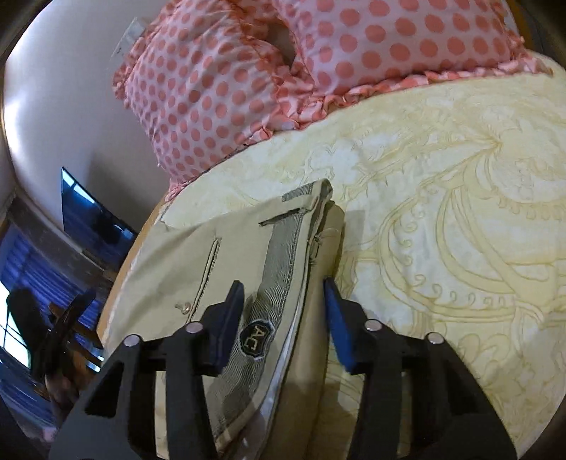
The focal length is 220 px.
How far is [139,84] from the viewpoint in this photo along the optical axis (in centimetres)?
35.3

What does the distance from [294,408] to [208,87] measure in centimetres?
45.4

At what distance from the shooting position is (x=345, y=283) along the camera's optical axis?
0.119 m

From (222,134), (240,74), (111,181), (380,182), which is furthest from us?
(111,181)

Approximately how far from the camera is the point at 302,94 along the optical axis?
0.314 meters

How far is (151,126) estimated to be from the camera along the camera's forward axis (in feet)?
1.392

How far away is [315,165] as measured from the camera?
0.209 m

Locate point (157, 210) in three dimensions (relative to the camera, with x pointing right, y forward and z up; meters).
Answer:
(-0.395, 0.598, 0.066)

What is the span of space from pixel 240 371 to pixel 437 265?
0.112 metres

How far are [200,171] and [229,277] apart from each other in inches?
15.37

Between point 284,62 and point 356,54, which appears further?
point 284,62

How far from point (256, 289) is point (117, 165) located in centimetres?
102.8

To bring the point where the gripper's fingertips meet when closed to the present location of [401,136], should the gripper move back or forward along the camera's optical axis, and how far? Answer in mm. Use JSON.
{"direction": "forward", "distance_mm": 31}

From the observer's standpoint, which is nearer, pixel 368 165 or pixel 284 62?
pixel 368 165

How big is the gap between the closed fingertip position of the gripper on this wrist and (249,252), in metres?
0.036

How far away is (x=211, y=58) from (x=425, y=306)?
45.1cm

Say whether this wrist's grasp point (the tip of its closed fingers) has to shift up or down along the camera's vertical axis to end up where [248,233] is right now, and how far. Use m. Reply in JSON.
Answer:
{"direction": "up", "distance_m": 0.035}

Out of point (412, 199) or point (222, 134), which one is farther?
point (222, 134)

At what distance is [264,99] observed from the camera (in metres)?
0.321

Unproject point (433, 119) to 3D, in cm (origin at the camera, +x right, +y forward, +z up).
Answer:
(14.0, 14.7, 10.4)

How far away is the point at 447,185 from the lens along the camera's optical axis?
108mm

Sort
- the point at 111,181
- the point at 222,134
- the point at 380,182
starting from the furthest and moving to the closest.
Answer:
the point at 111,181
the point at 222,134
the point at 380,182

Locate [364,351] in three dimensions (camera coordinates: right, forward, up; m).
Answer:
(0.029, 0.064, -0.042)

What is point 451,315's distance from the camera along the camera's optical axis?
0.071 metres

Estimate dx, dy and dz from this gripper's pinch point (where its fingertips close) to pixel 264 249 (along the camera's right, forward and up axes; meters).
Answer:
(-0.013, 0.006, 0.025)

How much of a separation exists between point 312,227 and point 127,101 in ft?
2.256

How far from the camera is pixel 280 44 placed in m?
0.313
